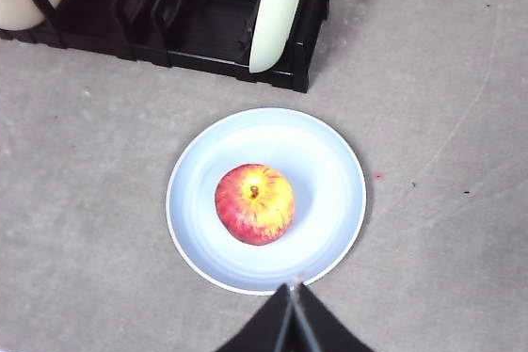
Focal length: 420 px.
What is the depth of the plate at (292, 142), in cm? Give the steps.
True size ≈ 19.8 cm
Edge pixels: (169, 225), (363, 175)
Size in pixels = √((363 - 169)² + (225 - 175)²) = 200 px
Distance from the camera = focal length × true size / size in pixels = 420 × 19.8 / 200 = 41.6 cm
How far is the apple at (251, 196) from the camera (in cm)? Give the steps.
True size ≈ 7.4 cm
Edge pixels: (237, 167), (274, 240)
Size in pixels = √((274 - 237)² + (240 - 167)²) = 82 px
Distance from the camera = focal length × true size / size in pixels = 420 × 7.4 / 82 = 37.9 cm
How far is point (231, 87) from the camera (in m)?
0.493
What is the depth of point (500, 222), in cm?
42.0
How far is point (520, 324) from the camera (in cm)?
38.8
